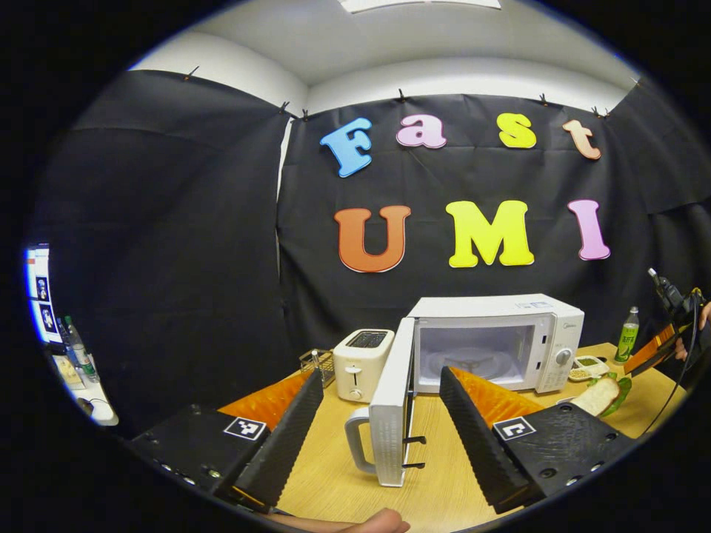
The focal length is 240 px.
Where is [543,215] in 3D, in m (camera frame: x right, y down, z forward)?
(0.701, -0.230, 0.671)

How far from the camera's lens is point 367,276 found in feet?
2.932

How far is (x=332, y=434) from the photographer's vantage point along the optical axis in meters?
0.343

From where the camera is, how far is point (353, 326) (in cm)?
90.9

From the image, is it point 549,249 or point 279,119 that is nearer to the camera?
point 549,249

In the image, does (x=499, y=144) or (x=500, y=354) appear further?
(x=499, y=144)

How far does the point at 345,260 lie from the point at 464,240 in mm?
457

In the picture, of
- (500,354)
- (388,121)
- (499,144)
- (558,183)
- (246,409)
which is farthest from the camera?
(388,121)

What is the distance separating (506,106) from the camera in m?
0.683

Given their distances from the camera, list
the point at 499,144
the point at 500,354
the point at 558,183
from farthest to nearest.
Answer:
the point at 499,144, the point at 558,183, the point at 500,354

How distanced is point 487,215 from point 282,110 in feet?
3.809

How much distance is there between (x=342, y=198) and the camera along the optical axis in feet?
3.100

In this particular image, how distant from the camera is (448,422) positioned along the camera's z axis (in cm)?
33.5

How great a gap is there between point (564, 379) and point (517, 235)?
23.73 inches

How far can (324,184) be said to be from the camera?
3.173 ft

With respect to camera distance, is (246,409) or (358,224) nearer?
(246,409)

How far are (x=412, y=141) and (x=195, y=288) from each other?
41.54 inches

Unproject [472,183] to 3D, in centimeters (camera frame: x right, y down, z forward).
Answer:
(43.7, -36.7, 78.0)

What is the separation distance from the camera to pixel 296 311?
3.225ft

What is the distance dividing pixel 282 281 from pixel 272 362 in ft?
1.299

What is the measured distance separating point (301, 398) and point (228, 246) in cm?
85.4

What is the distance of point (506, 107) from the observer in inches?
26.93

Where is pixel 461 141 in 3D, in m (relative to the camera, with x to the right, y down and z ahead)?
(0.419, -0.600, 0.782)
